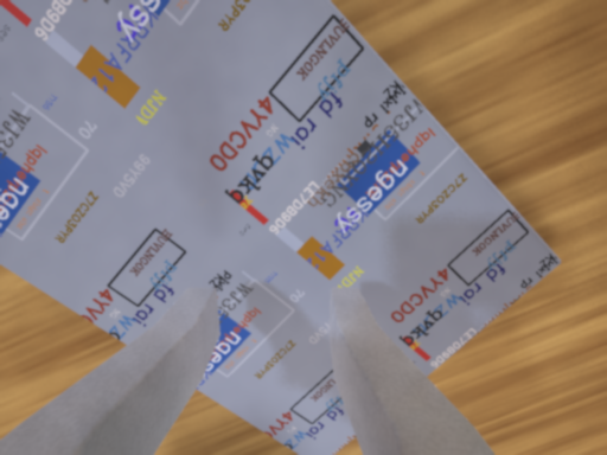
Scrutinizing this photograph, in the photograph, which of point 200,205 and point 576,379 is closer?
point 200,205

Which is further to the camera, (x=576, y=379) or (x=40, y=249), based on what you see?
(x=576, y=379)

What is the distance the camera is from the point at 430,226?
132 millimetres

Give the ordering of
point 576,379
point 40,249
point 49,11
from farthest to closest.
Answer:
point 576,379 > point 40,249 > point 49,11

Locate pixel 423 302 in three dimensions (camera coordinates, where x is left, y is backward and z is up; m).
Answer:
(-0.053, -0.142, -0.033)

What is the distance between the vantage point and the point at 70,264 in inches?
5.06

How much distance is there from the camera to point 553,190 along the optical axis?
141mm

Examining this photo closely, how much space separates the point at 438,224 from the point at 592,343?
117 millimetres

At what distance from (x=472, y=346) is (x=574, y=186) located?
0.088 meters

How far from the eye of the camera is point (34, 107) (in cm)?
11.1

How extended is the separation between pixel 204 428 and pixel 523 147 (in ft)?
0.666

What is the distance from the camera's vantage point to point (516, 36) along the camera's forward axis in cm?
12.2

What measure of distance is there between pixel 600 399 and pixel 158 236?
246 millimetres

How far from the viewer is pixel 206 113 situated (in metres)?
0.115

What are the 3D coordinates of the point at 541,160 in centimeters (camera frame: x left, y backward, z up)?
(-10.1, -13.6, 2.8)

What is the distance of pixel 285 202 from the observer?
12.6cm

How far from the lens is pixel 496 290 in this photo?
14.3 centimetres
